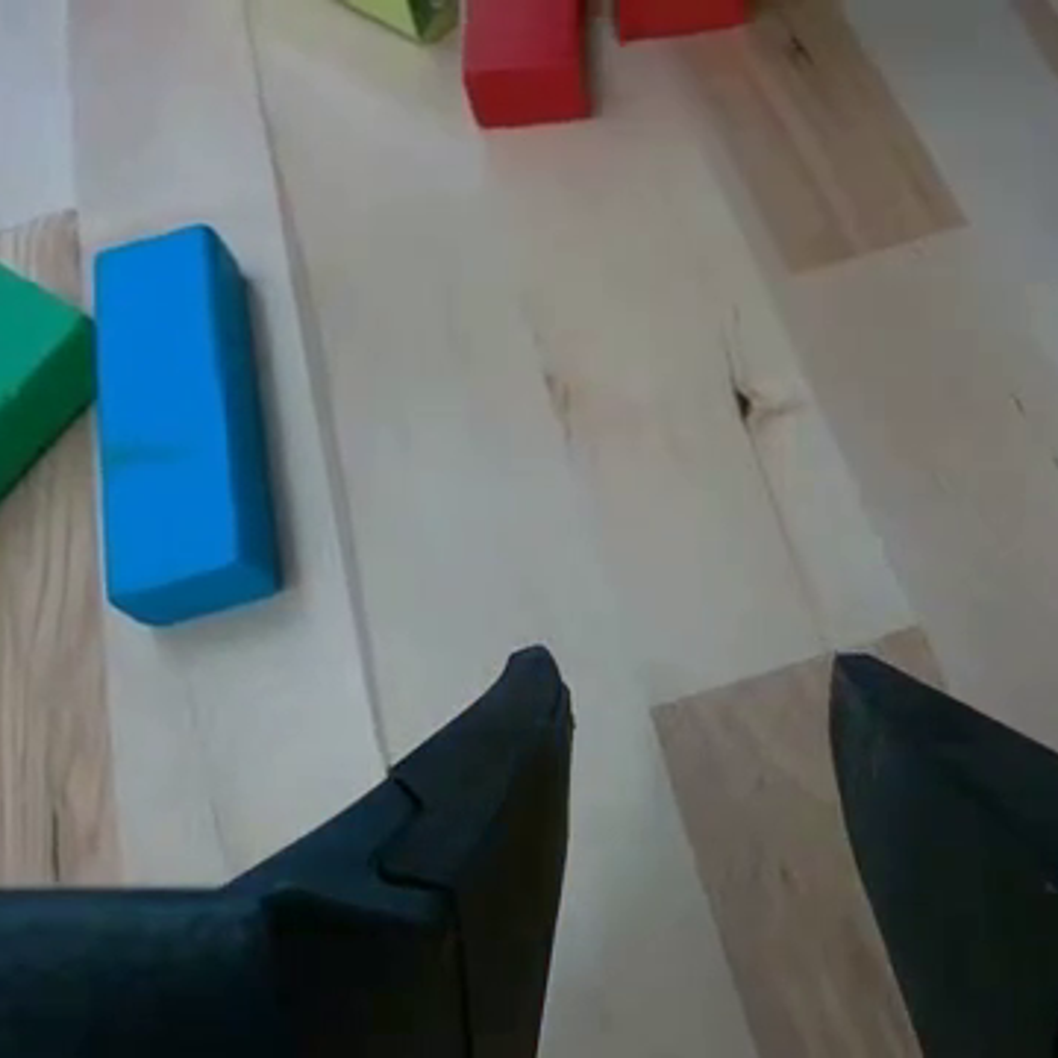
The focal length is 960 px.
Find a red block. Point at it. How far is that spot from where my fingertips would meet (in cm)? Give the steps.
Where the fingertips would meet: pixel (700, 705), depth: about 11.0 cm
Red block: pixel (527, 86), depth: about 19.9 cm
Forward = object depth - fingertip depth = 19.9 - 11.0 = 8.9 cm
Right of the fingertips: about -2.8 cm
Down from the fingertips: about -11.4 cm
Straight-line distance = sqrt(forward^2 + right^2 + down^2) = sqrt(8.9^2 + (-2.8)^2 + (-11.4)^2) = 14.7 cm
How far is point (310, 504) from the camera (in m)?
0.17
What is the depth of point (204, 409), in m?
0.17
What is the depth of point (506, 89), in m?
0.20
